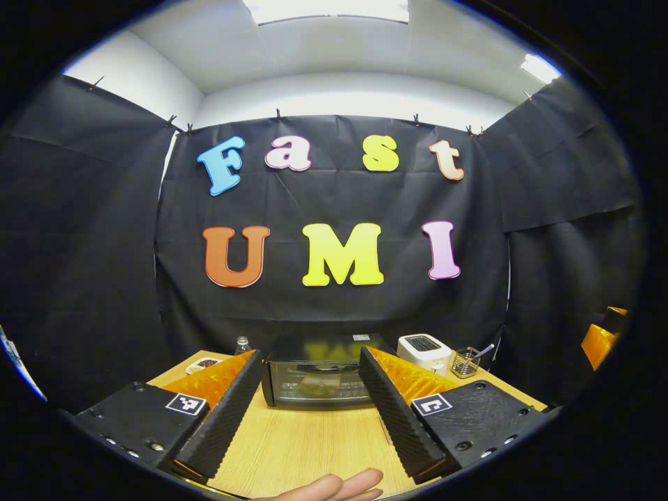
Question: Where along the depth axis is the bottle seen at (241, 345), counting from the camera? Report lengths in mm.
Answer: 488

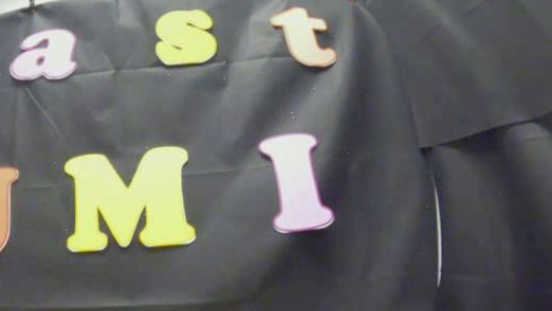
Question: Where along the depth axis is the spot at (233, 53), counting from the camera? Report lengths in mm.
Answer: 1059

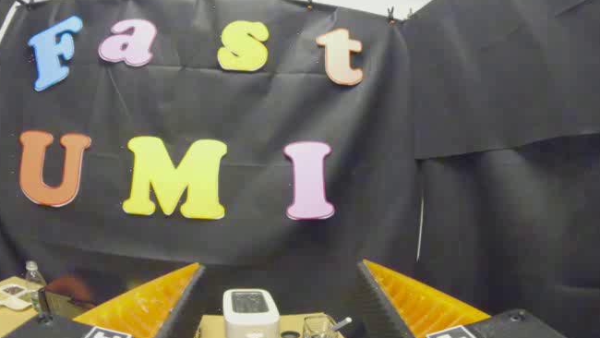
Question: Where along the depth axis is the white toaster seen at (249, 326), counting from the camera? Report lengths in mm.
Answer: 549

